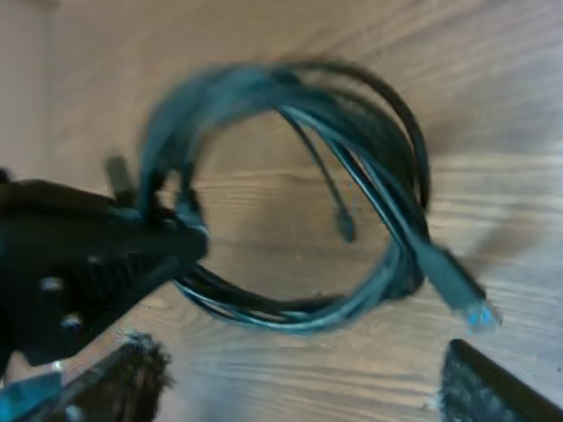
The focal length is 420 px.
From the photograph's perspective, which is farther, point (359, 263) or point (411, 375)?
point (359, 263)

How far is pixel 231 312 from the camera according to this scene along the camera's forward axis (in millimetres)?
214

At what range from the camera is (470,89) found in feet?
0.887

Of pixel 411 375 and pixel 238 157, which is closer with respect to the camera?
pixel 411 375

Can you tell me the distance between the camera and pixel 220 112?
0.166 metres

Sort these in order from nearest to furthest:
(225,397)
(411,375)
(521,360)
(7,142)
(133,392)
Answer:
(133,392), (521,360), (411,375), (225,397), (7,142)

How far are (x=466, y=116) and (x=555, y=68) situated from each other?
5.8 cm

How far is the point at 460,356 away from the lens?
3.28 inches

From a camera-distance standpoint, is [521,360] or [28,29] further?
[28,29]

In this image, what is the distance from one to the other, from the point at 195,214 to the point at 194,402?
1.377 feet

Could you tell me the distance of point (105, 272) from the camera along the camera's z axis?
0.186 meters

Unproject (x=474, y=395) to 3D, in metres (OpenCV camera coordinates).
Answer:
(0.037, 0.035, 0.076)

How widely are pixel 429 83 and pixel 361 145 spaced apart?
16.6 centimetres

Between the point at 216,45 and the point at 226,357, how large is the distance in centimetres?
35.6

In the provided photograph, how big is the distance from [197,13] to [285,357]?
0.406m

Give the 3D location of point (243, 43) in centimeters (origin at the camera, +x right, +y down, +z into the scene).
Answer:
(-4.0, -17.7, 43.9)

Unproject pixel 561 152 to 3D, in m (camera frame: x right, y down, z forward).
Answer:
(0.166, -0.035, 0.233)

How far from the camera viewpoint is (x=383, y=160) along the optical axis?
161 millimetres

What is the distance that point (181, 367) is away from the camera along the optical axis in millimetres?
550

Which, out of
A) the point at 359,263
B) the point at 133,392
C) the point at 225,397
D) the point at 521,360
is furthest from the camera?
the point at 225,397

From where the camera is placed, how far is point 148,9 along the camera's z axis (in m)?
0.586

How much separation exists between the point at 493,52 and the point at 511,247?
0.417ft

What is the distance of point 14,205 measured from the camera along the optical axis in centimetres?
17.2
